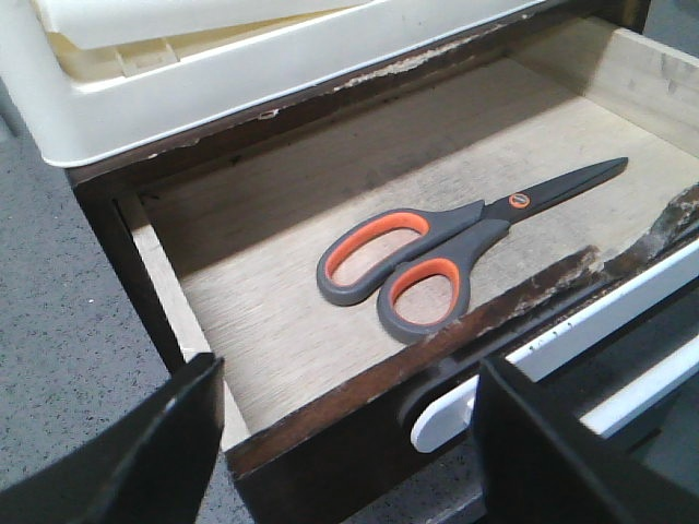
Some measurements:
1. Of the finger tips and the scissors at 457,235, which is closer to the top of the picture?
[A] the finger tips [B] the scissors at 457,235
B
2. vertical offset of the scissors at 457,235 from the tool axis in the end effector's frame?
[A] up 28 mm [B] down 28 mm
B
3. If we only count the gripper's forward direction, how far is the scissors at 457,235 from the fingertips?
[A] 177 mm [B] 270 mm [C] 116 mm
A
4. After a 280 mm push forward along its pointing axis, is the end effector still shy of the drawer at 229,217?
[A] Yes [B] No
B
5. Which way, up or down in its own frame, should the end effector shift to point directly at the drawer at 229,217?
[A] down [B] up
A
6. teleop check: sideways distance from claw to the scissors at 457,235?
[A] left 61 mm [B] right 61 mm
B
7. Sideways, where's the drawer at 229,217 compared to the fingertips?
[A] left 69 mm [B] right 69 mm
A
